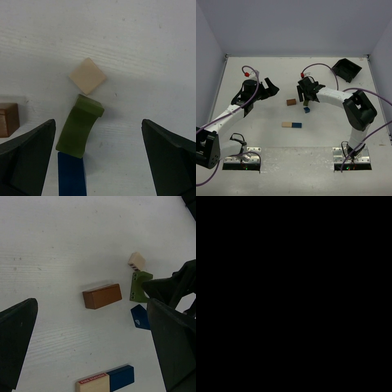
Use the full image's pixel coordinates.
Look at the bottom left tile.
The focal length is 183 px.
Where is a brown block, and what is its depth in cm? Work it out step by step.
Position in the image: (102, 296)
Edge pixels: (84, 301), (120, 291)
Apparent span = sqrt((120 - 84)**2 + (301 - 291)**2) = 37 px
Real span ~ 6.6 cm
Distance = focal length * real span / apparent span = 183 * 6.6 / 37 = 32.6 cm
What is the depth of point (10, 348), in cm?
11.2
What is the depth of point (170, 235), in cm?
47.7
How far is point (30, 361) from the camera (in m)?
0.252
